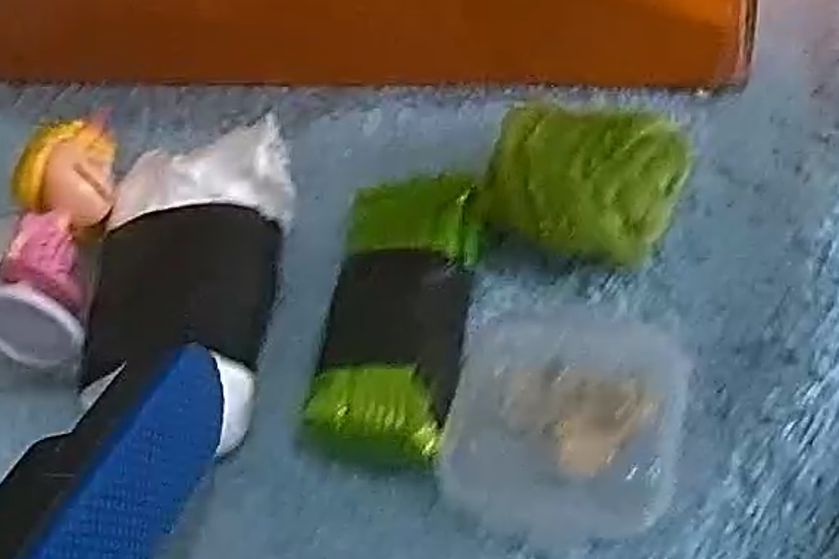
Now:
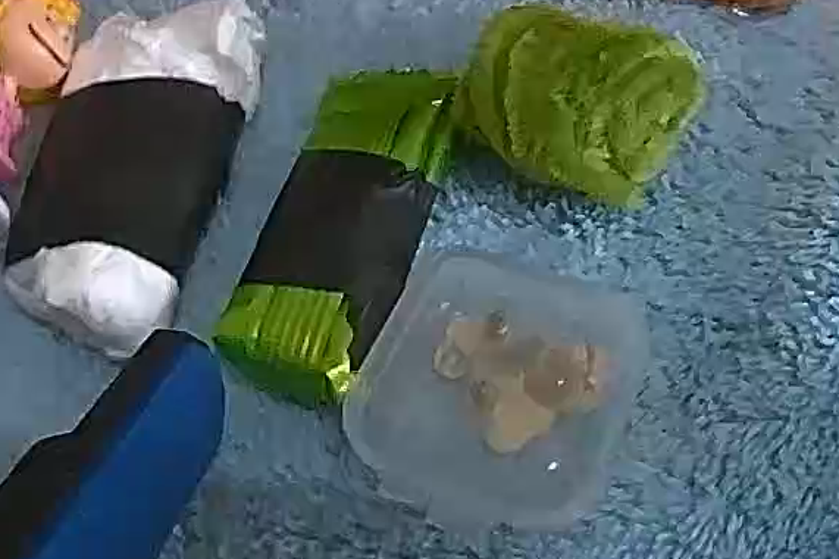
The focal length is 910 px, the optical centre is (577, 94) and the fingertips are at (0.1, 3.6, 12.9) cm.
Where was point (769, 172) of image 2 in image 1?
[755, 220]
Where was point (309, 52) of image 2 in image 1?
[328, 171]
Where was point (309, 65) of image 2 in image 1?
[331, 182]
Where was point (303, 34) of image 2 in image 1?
[318, 157]
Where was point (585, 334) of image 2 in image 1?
[630, 371]
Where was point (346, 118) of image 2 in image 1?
[380, 222]
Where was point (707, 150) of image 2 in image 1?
[698, 211]
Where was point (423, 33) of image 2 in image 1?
[429, 144]
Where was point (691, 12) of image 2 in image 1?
[661, 100]
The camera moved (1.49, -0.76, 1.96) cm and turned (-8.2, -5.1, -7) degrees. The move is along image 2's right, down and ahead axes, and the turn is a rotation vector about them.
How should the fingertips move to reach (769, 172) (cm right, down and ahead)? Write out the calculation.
In image 1: (755, 220)
Lens distortion: small
Without the rotation = (755, 220) rotated by (8.2, 5.1, 7) degrees = (829, 116)
Parallax in x = 829 - 769 = 60 px
Pixels from centre = 829 - 577 = 252 px
Depth = (focal length × move right - pixels from centre × move ahead) / parallax = (910 × 1.49 - 252 × 1.96) / 60 = (1355.9 - 493.92) / 60 = 861.98 / 60 = 14.4 cm
Right of the camera = (x - centre x) × depth / focal length = (769 - 577) × 14.4 / 910 = 3.0 cm
Down from the camera = (y - centre y) × depth / focal length = (172 - 94) × 14.4 / 910 = 1.2 cm
Offset = (right, down, depth) - fingertips = (3.0, 1.2, 14.4) - (0.1, 3.6, 12.9) = (2.9, -2.4, 1.5) cm
Between the fingers? no
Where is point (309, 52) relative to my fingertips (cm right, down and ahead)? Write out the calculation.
In image 1: (328, 171)
Lens distortion: small
Without the rotation = (328, 171) rotated by (8.2, 5.1, 7) degrees = (414, 15)
Parallax in x = 414 - 309 = 105 px
Pixels from centre = 414 - 577 = -163 px
Depth = (focal length × move right - pixels from centre × move ahead) / parallax = (910 × 1.49 - (-163) × 1.96) / 105 = (1355.9 - (-319.48)) / 105 = 1675.38 / 105 = 16.0 cm
Right of the camera ≈ -4.9 cm
Down from the camera ≈ -0.8 cm
Offset = (right, down, depth) - fingertips = (-4.9, -0.8, 16.0) - (0.1, 3.6, 12.9) = (-5.0, -4.4, 3.1) cm
Between the fingers? no
